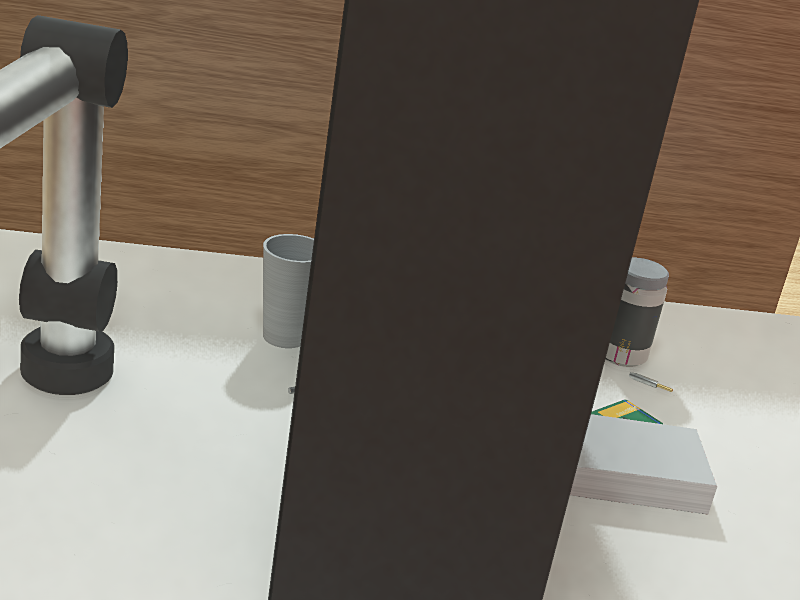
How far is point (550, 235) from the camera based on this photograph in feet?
2.43

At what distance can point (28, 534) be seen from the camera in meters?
0.96

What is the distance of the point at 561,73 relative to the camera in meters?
0.69

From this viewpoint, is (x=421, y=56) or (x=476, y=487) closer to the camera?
(x=421, y=56)

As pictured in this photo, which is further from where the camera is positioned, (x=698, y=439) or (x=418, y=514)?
(x=698, y=439)

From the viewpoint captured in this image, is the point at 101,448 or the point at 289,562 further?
the point at 101,448

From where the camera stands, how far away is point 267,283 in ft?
4.12

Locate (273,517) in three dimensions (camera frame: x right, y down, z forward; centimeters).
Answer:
(-10.8, 18.6, 102.7)

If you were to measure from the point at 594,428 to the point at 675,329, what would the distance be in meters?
0.34

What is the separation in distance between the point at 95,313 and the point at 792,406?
0.76 m

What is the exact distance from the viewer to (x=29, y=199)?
169.6 centimetres

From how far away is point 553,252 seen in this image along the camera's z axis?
0.74 m

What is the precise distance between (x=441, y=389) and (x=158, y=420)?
425 mm

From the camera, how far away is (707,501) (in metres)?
1.12

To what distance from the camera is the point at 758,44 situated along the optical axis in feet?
5.43

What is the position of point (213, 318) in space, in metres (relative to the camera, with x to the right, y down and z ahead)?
(-0.205, 0.020, 1.321)

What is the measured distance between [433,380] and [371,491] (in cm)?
10.1
